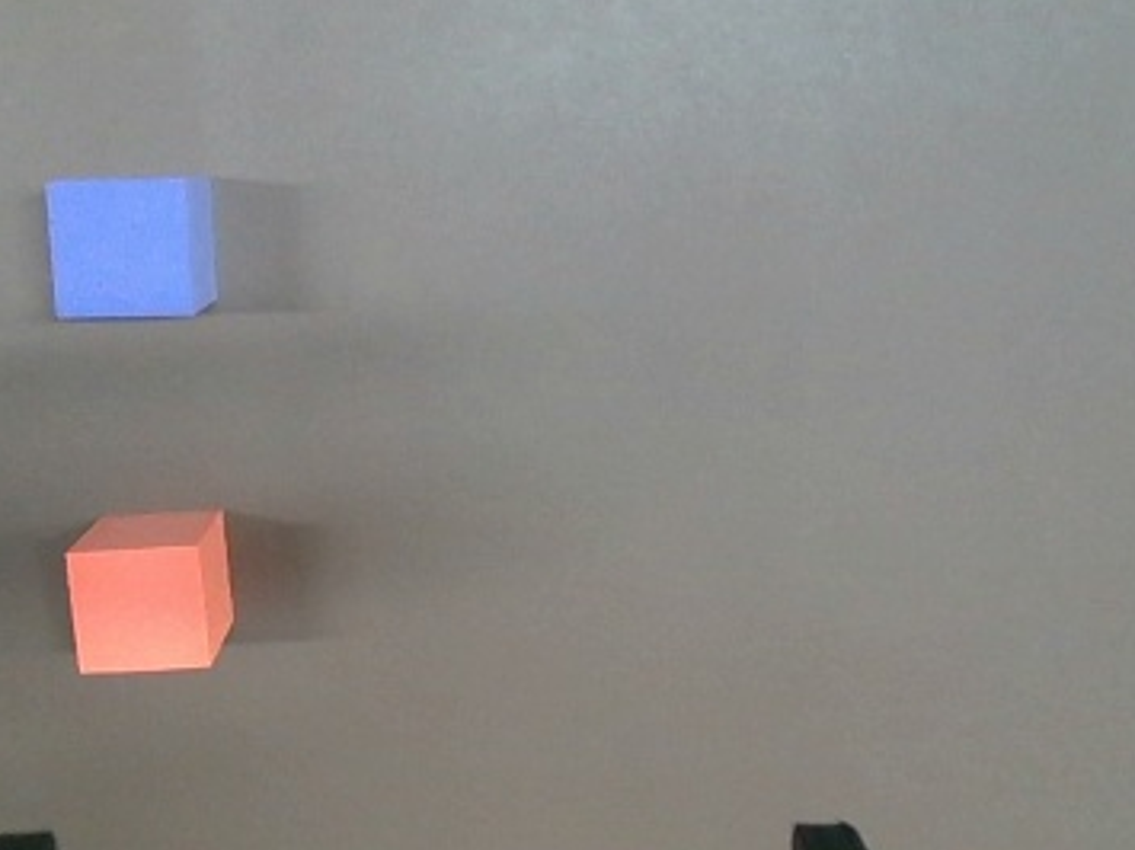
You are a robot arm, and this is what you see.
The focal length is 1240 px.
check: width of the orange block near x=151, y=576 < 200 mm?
Yes
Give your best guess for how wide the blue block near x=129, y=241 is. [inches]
Approx. 2.8 in
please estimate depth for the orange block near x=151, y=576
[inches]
Approx. 22.4 in
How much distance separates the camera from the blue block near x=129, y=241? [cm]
Approx. 53.8 cm
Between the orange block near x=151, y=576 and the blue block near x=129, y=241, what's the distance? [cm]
Approx. 15.4 cm
